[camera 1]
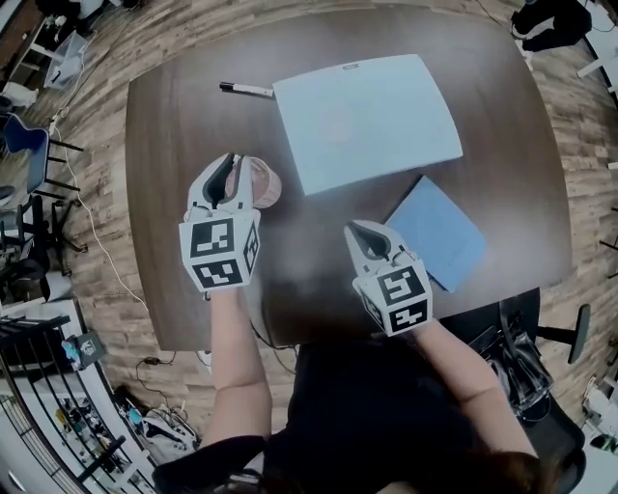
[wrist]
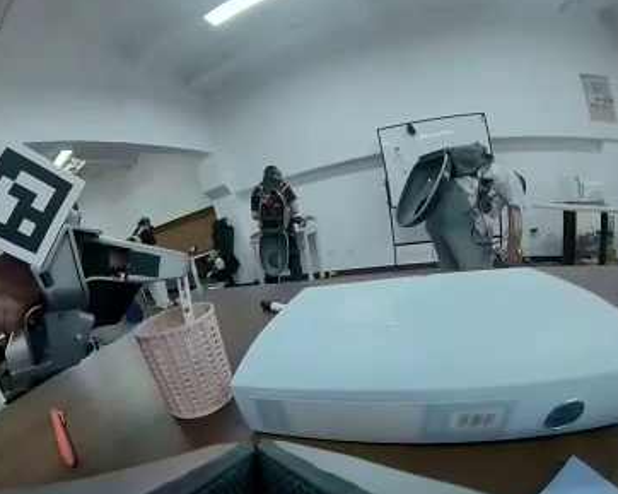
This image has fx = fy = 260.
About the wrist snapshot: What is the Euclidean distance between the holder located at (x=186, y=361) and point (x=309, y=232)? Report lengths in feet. 10.5
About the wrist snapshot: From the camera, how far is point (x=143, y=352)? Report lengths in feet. 0.6
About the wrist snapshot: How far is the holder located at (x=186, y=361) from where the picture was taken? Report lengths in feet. 0.6
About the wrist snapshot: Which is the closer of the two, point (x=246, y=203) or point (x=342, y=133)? point (x=342, y=133)
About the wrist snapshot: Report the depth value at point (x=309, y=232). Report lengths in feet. 11.1
